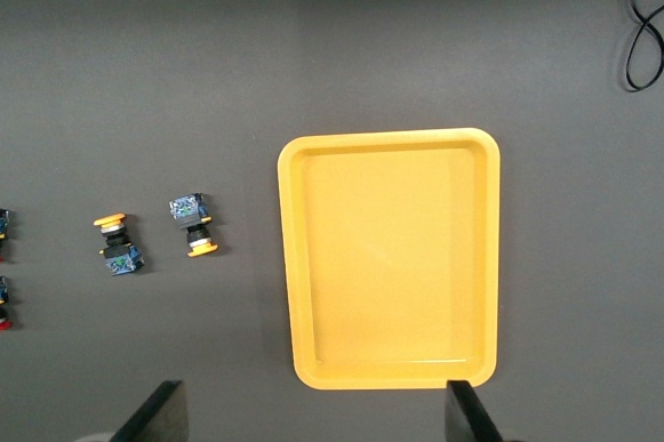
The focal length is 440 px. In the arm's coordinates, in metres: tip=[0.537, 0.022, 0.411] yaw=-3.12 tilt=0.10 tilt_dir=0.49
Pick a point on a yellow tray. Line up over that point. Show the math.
Yellow tray: at (391, 213)
Going straight down, the gripper lands at: (354, 234)
Error right in the image: about 0.047 m
Error up in the image: about 0.028 m
Image right, in the arm's axes = (cos(yaw), sin(yaw)) = (cos(-3.12), sin(-3.12)) = (-1.000, -0.022)
Image up, in the arm's axes = (-sin(yaw), cos(yaw)) = (0.022, -1.000)
Move = error right * image right + error up * image up = 0.047 * (-1.000, -0.022) + 0.028 * (0.022, -1.000) = (-0.046, -0.029) m
Target = tip + move = (0.537, 0.022) + (-0.046, -0.029) = (0.491, -0.007) m
Length of the move = sqrt((-0.046)^2 + (-0.029)^2) = 0.054 m
Lined up to begin with (within 0.02 m)? 0.054 >= 0.02, so no
